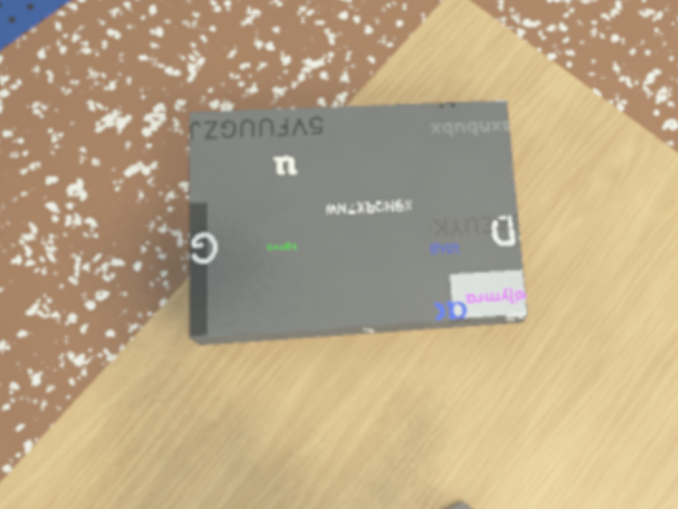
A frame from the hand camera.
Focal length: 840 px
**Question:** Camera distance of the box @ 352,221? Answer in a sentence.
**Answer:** The estimated depth of the box @ 352,221 from the camera is 43.6 centimeters.

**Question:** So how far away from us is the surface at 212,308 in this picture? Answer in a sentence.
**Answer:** The surface at 212,308 has a depth from the camera of 43.1 centimeters.

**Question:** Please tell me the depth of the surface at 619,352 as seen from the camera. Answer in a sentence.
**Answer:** From where the picture was taken, the surface at 619,352 is about 42.5 centimeters away.

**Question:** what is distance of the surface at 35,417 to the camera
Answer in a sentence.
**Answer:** The range from the camera to the surface at 35,417 is 44.9 centimeters.

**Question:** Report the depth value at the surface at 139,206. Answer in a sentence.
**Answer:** From the viewpoint of this photo, the surface at 139,206 is 47.4 centimeters away.

